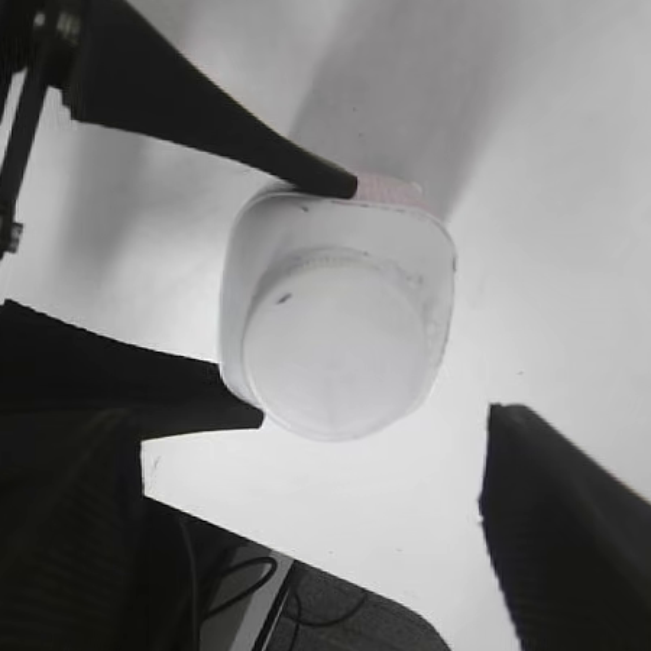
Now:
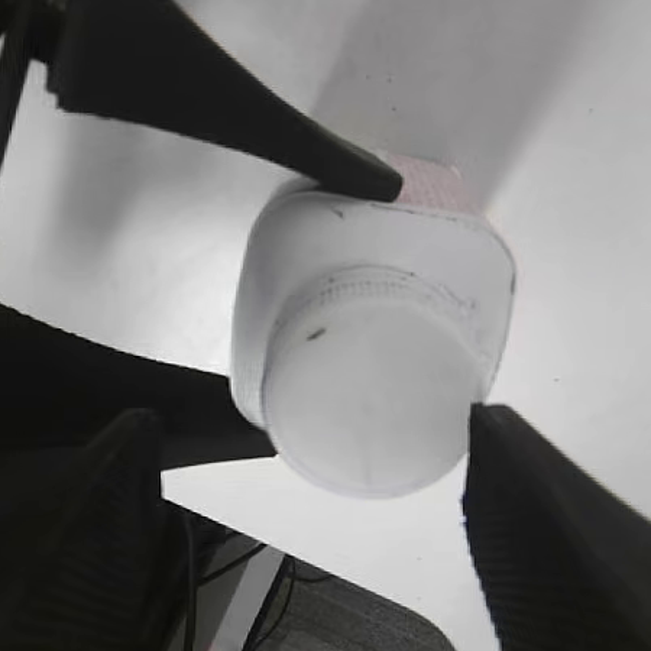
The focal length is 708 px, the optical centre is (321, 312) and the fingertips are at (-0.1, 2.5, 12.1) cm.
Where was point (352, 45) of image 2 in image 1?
[322, 78]
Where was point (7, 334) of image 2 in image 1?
[25, 329]
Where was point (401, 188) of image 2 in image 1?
[357, 188]
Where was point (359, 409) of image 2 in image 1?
[325, 362]
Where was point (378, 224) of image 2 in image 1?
[337, 216]
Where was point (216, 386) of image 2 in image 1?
[206, 370]
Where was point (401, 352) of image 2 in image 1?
[357, 313]
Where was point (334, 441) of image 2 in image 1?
[306, 389]
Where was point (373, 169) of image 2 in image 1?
[332, 172]
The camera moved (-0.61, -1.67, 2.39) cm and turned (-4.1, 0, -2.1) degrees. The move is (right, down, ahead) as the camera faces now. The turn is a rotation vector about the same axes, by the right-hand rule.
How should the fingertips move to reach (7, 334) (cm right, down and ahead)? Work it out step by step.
Match in image 1: (25, 329)
Lens distortion: small
Corrected for the turn = (25, 329) rotated by (4.1, 0, 2.1) degrees = (25, 267)
Parallax in y = 267 - 334 = -67 px
Pixels from centre = 267 - 312 = -45 px
Depth = (focal length * move down - pixels from centre * move ahead) / parallax = (708 * (-1.67) - (-45) * 2.39) / (-67) = (-1182.36 - (-107.55)) / (-67) = -1074.81 / (-67) = 16.0 cm
Right of the camera = (x - centre x) * depth / focal length = (7 - 321) * 16.0 / 708 = -7.1 cm
Down from the camera = (y - centre y) * depth / focal length = (334 - 312) * 16.0 / 708 = 0.5 cm
Offset = (right, down, depth) - fingertips = (-7.1, 0.5, 16.0) - (-0.1, 2.5, 12.1) = (-7.0, -2.0, 3.9) cm
Between the fingers? no
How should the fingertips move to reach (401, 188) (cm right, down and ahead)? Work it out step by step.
Match in image 1: (357, 188)
Lens distortion: small
Corrected for the turn = (357, 188) rotated by (4.1, 0, 2.1) degrees = (363, 136)
Parallax in y = 136 - 188 = -52 px
Pixels from centre = 136 - 312 = -176 px
Depth = (focal length * move down - pixels from centre * move ahead) / parallax = (708 * (-1.67) - (-176) * 2.39) / (-52) = (-1182.36 - (-420.64)) / (-52) = -761.72 / (-52) = 14.6 cm
Right of the camera = (x - centre x) * depth / focal length = (401 - 321) * 14.6 / 708 = 1.6 cm
Down from the camera = (y - centre y) * depth / focal length = (188 - 312) * 14.6 / 708 = -2.6 cm
Offset = (right, down, depth) - fingertips = (1.6, -2.6, 14.6) - (-0.1, 2.5, 12.1) = (1.7, -5.1, 2.5) cm
Between the fingers? no
